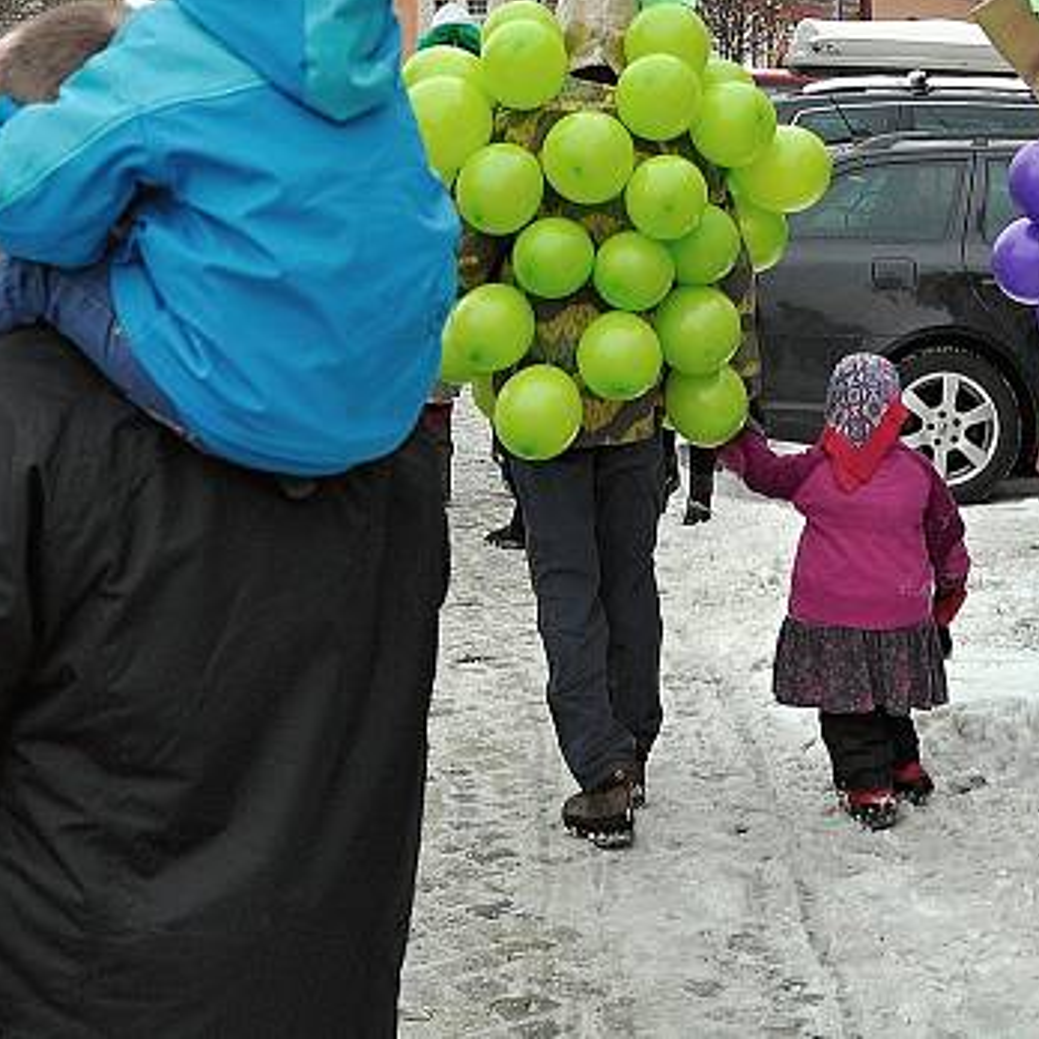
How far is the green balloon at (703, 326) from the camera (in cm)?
790.2
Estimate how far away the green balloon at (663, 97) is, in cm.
782.0
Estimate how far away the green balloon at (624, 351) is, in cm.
773.4
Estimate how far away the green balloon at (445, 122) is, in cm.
782.8
